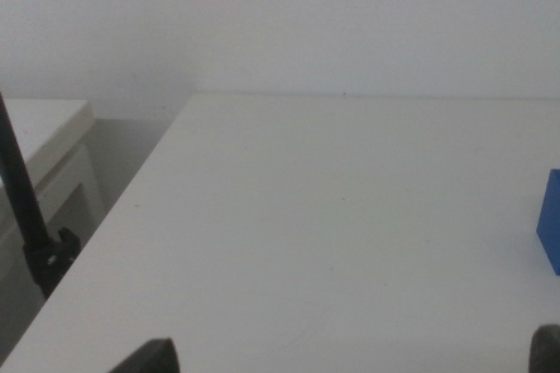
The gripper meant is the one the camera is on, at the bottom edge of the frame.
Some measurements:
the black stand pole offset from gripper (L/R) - 0.237 metres to the left
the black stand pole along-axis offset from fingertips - 0.325 metres
